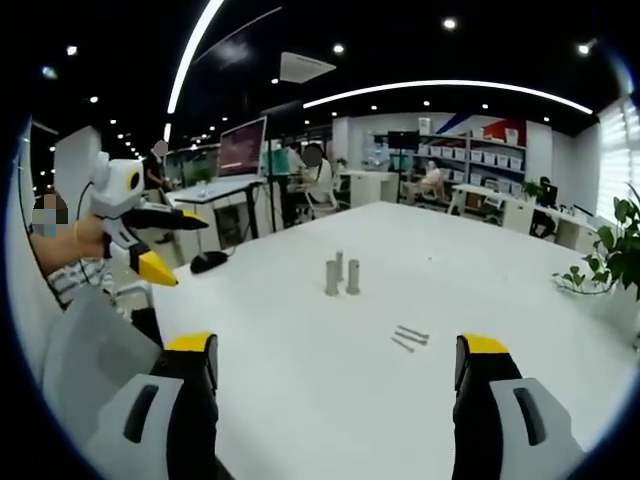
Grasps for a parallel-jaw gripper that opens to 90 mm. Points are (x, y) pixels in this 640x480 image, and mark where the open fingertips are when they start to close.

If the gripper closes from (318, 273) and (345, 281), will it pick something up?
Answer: Yes

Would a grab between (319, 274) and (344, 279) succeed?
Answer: Yes

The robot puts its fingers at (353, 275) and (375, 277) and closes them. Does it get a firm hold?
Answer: No

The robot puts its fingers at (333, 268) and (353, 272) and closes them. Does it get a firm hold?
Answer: No

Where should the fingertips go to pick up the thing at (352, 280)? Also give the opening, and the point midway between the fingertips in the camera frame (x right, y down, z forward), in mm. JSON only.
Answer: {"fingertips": [[342, 275], [363, 276]], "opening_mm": 39, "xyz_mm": [42, 58, 384]}

